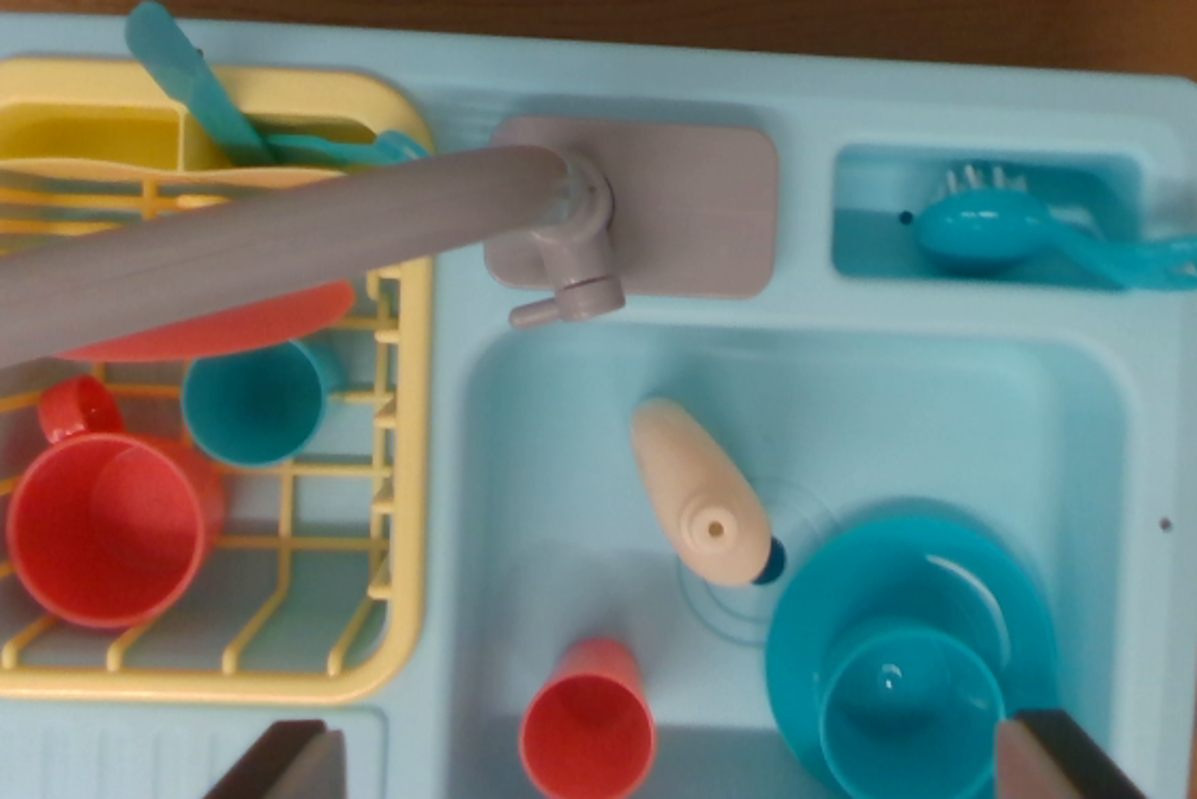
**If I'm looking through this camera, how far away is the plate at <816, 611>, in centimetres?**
43.5 cm

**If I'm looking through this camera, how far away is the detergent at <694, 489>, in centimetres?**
36.5 cm

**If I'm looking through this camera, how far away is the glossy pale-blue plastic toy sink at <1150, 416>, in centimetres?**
39.0 cm

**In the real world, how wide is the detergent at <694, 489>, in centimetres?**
2.9 cm

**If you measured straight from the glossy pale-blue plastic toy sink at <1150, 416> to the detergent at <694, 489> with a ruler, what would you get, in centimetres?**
13.9 cm

